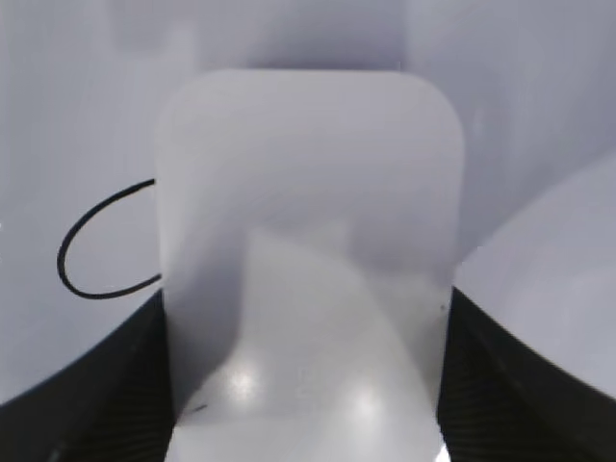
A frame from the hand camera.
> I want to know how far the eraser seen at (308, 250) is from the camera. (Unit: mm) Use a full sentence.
The range from the camera to the eraser seen at (308, 250) is 102 mm.
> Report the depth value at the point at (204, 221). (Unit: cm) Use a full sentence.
The point at (204, 221) is at a depth of 9.9 cm.
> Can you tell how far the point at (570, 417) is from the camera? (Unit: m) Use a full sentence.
The point at (570, 417) appears at a camera distance of 0.066 m.
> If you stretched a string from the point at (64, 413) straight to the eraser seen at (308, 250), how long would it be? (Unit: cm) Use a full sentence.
A string stretched from the point at (64, 413) to the eraser seen at (308, 250) would measure 5.3 cm.
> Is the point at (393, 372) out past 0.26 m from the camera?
no
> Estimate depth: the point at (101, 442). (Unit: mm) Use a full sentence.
Along the camera's viewing axis, the point at (101, 442) is 69 mm out.
